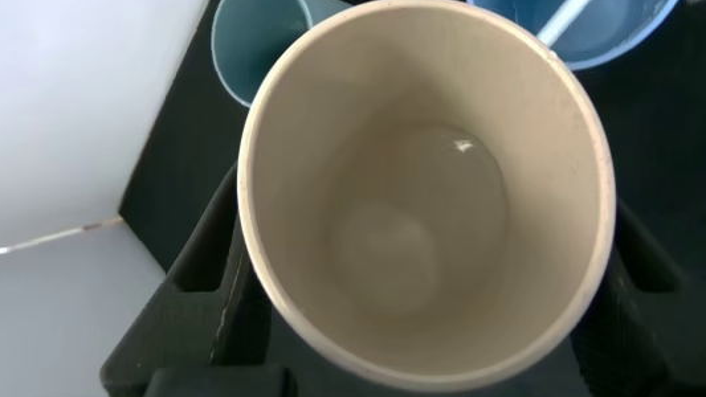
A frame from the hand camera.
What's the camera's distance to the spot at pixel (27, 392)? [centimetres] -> 36.2cm.
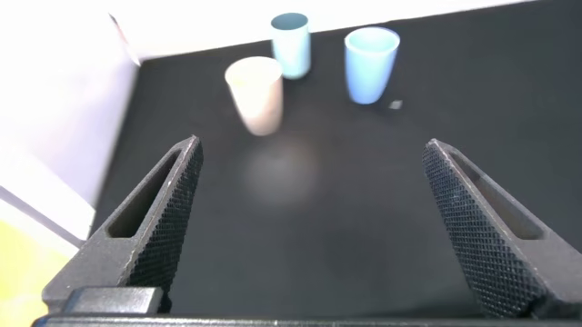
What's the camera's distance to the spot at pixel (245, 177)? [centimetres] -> 42.3cm.
